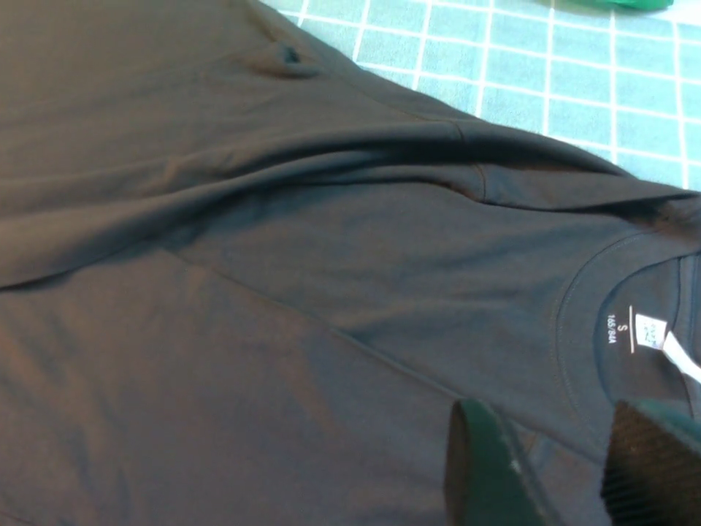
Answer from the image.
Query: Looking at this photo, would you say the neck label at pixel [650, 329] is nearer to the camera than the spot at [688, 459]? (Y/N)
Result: N.
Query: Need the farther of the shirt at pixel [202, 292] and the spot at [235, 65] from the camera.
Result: The spot at [235, 65].
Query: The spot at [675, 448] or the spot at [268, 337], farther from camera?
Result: The spot at [268, 337].
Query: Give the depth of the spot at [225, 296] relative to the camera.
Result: 15.5 in.
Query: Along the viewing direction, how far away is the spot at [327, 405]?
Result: 14.4 in.
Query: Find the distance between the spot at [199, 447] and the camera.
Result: 13.7 in.
